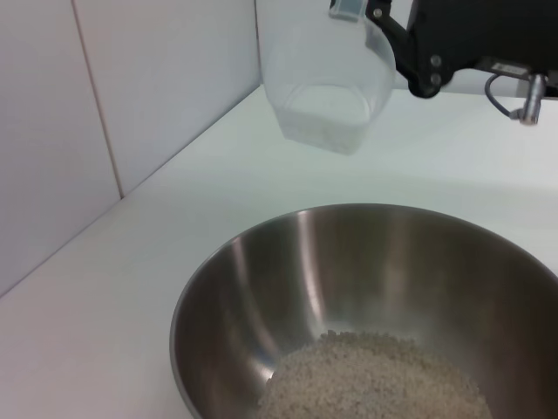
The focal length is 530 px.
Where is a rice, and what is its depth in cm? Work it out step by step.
Pixel: (374, 381)
Edge pixels: (274, 376), (466, 376)
Size in the image = 466 - 274 = 192 px
Physical size ≈ 12.9 cm
Depth = focal length * physical size / size in the image = 530 * 12.9 / 192 = 35.6 cm
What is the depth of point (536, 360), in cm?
32.2
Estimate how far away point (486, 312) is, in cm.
36.3
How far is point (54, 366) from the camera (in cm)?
40.3
